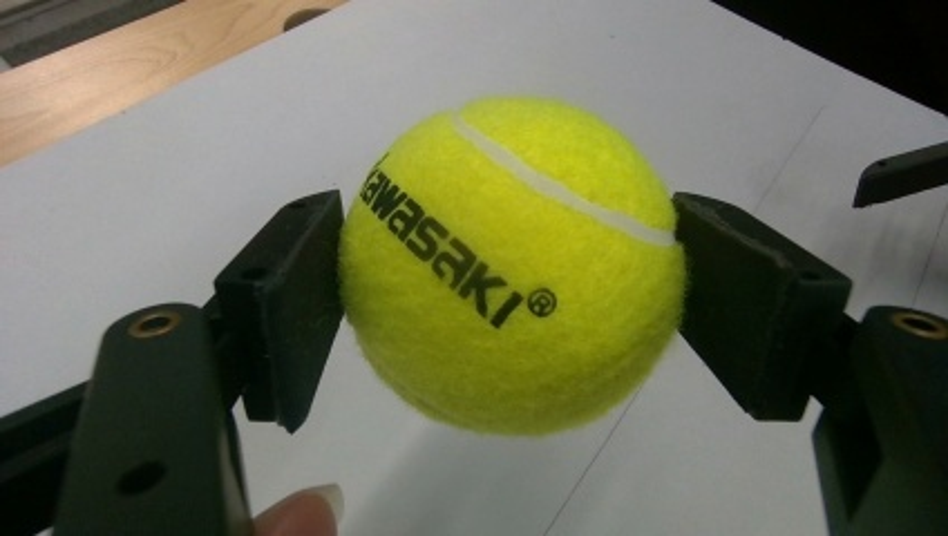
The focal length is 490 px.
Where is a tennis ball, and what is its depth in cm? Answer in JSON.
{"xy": [510, 257], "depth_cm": 8.3}
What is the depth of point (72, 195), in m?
0.235
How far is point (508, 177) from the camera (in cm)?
8.5
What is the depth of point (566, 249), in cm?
8.3
